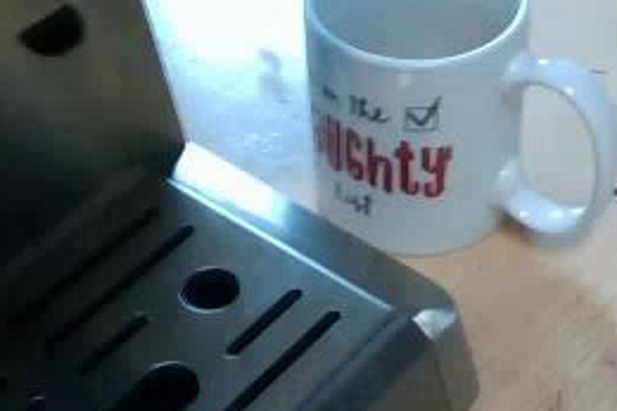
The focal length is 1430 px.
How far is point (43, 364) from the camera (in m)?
0.432
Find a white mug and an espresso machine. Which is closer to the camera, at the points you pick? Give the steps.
White mug: at (421, 157), depth ≈ 50.5 cm
Espresso machine: at (27, 388), depth ≈ 42.6 cm
Comparison: 42.6 < 50.5
Closer: espresso machine
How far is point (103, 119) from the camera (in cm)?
46.6
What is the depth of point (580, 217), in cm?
53.1
